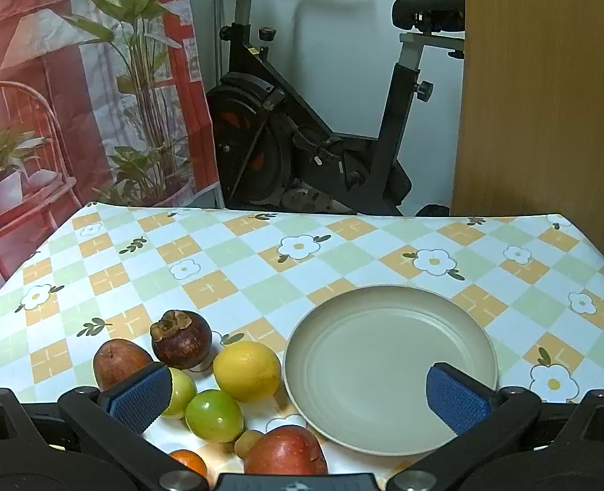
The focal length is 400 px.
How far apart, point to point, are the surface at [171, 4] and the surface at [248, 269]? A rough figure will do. 37 inches
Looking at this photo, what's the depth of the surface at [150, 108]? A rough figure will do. 42 inches
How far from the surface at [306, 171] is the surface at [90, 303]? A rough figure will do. 37 inches
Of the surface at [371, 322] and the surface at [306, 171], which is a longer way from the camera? the surface at [306, 171]
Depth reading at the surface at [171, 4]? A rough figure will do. 39 inches
